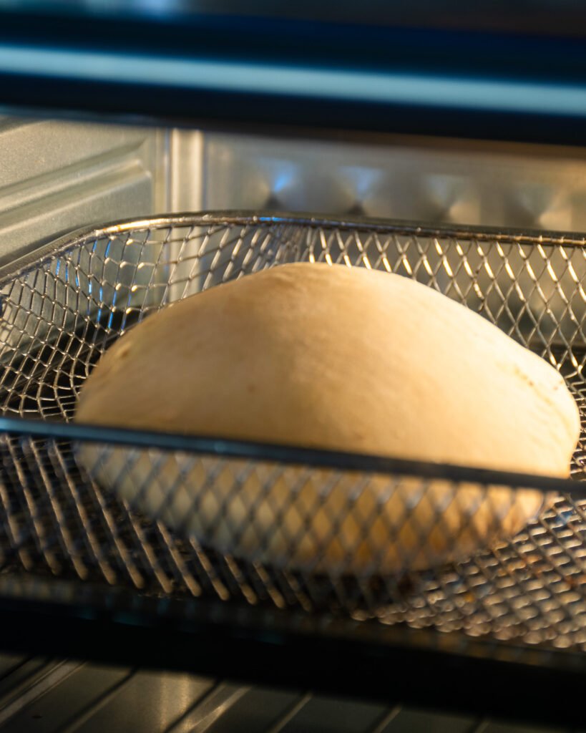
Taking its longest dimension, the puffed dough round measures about 165 millimetres.
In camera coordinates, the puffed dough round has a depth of 484 millimetres.
